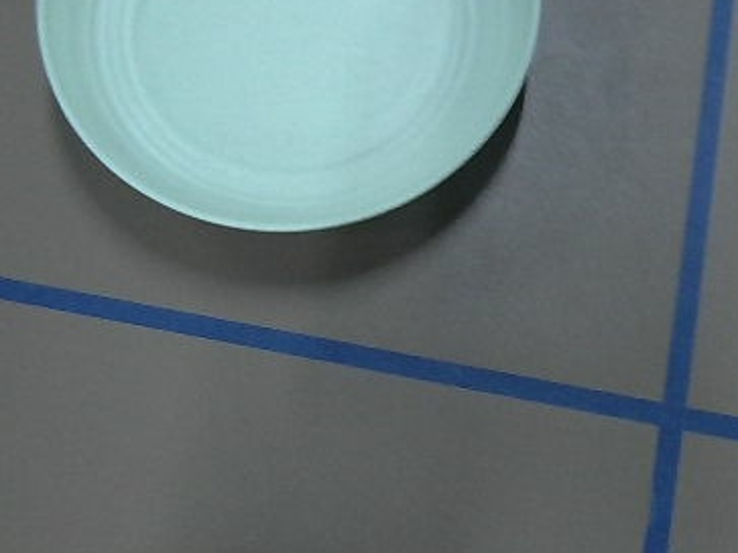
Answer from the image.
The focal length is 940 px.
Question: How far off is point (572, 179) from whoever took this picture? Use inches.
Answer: approx. 16.9 inches

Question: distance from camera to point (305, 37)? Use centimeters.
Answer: approx. 45.3 centimeters

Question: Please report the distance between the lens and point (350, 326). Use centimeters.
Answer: approx. 41.9 centimeters

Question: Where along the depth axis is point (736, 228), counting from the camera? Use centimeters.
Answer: approx. 41.6 centimeters

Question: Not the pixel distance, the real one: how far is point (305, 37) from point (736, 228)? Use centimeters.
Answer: approx. 21.8 centimeters

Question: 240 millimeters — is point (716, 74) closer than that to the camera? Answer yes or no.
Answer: no

